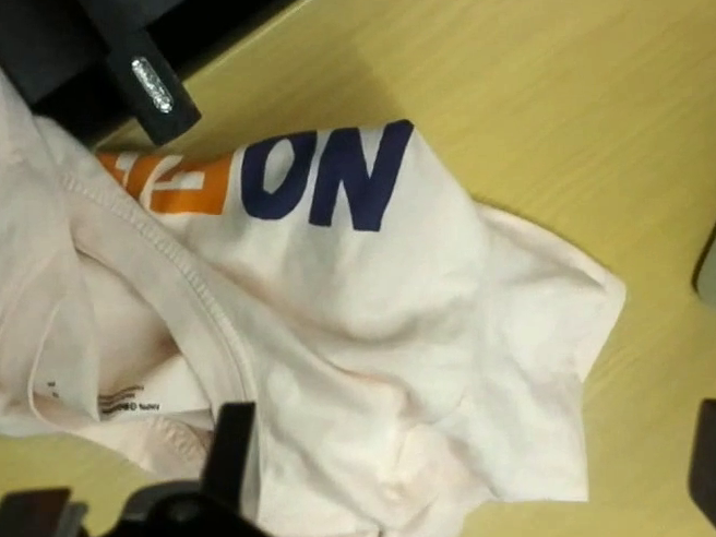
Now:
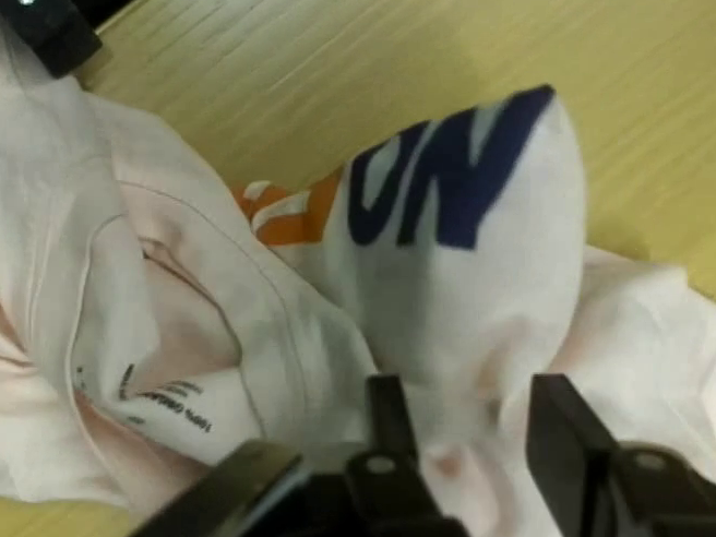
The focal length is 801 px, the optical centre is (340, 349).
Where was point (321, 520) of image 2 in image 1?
on the gripper
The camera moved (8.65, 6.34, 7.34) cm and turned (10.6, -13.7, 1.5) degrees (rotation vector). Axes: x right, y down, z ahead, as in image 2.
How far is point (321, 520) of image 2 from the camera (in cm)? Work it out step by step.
Match in image 1: it moves with the camera, so can't triangulate
Depth by eye ≈ 12.1 cm
